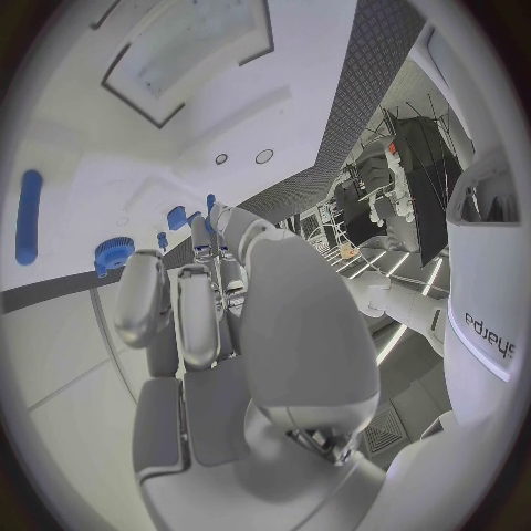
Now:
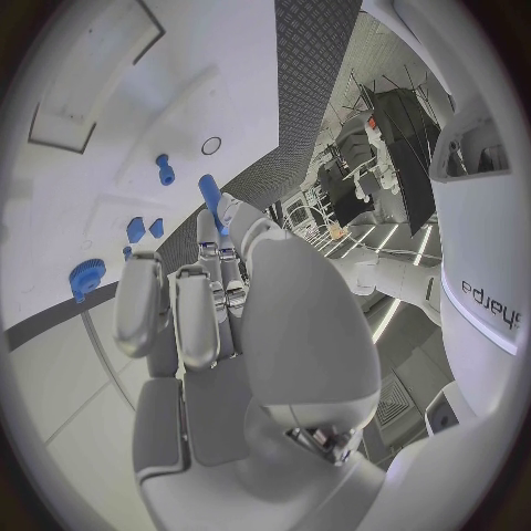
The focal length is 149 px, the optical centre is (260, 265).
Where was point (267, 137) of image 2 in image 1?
[307, 157]
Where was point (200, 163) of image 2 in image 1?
[251, 169]
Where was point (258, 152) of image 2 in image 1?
[296, 168]
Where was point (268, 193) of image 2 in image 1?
[292, 205]
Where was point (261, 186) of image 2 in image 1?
[289, 198]
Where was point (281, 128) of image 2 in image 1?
[320, 151]
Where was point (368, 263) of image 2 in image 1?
[382, 287]
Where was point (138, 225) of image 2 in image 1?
[180, 213]
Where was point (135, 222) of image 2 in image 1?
[177, 211]
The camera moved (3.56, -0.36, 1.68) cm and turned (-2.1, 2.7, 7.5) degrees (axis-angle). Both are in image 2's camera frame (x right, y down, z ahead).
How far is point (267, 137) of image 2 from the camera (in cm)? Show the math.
Match in image 1: (307, 157)
Lens distortion: too large to triangulate
Depth by eye ~ 18.5 cm
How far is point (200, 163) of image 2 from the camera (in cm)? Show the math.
Match in image 1: (251, 169)
Lens distortion: too large to triangulate
Depth by eye ~ 15.1 cm
